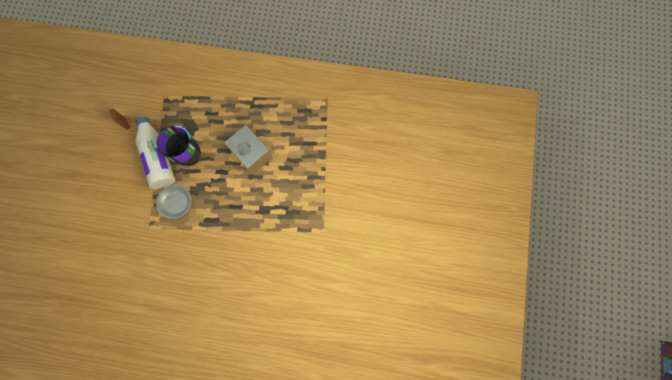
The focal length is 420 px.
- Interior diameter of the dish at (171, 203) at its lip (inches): 2.8
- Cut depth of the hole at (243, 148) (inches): 1.1
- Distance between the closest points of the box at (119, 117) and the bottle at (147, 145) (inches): 1.1
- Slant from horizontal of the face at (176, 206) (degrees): 0
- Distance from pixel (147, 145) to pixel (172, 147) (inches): 2.0
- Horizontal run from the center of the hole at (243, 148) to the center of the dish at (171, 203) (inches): 7.5
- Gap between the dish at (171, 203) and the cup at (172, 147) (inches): 1.7
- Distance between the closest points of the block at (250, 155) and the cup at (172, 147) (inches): 2.3
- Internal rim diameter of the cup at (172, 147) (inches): 2.6
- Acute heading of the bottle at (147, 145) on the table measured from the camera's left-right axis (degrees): 68
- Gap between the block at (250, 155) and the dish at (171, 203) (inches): 5.1
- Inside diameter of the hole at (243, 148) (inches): 1.2
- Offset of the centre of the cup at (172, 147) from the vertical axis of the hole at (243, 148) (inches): 5.4
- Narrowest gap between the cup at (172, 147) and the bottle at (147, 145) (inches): 0.3
